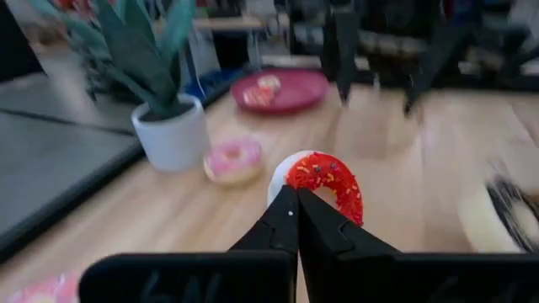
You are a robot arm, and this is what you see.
Width-wise, the pink-iced donut at pixel (232,162) comes in at 73 mm.
The photo places the pink-iced donut at pixel (232,162) at a depth of 340 mm.
